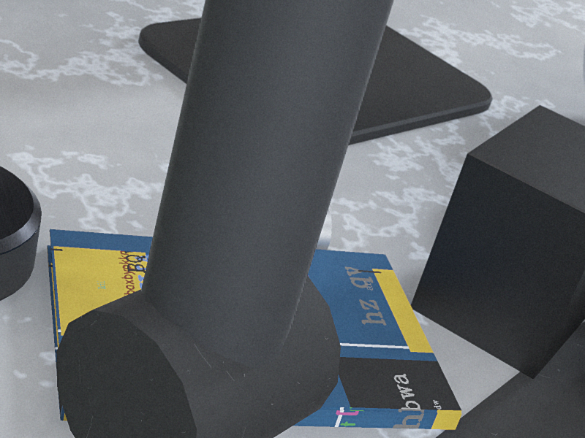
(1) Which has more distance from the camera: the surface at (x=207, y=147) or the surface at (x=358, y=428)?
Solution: surface at (x=358, y=428)
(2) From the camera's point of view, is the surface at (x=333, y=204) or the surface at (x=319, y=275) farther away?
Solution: surface at (x=333, y=204)
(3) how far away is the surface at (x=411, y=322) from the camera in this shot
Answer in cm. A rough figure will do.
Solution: 55
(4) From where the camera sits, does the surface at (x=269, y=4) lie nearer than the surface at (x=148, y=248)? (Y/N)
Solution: Y.
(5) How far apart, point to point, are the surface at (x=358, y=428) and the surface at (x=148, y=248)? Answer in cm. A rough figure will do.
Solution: 14
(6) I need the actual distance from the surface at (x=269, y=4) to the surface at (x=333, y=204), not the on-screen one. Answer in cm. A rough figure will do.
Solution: 39
